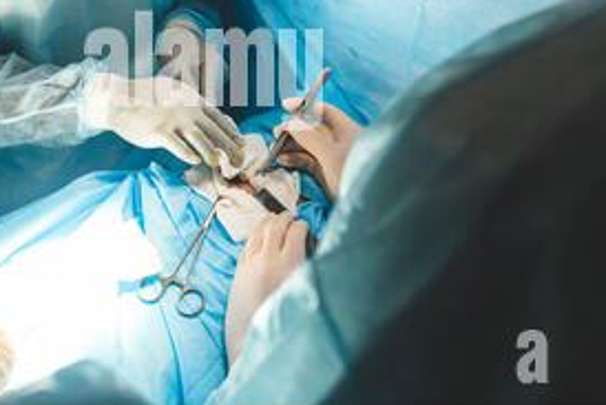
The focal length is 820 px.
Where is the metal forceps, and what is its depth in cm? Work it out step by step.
Position in the image: (182, 279)
Opposite edges: (153, 304), (222, 198)
Size in pixels = √((222 − 153)² + (304 − 198)²) = 126 px
Physical size ≈ 12.9 cm
Distance from the camera = focal length × physical size / size in pixels = 820 × 12.9 / 126 = 84.0 cm
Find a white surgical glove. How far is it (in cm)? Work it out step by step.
Position in the image: (162, 118)
Opposite edges: (87, 91), (244, 144)
Size in pixels = √((244 − 87)² + (144 − 91)²) = 166 px
Physical size ≈ 20.2 cm
Distance from the camera = focal length × physical size / size in pixels = 820 × 20.2 / 166 = 99.8 cm
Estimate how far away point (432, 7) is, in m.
0.98
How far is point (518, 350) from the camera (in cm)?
49.5
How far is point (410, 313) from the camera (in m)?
0.50
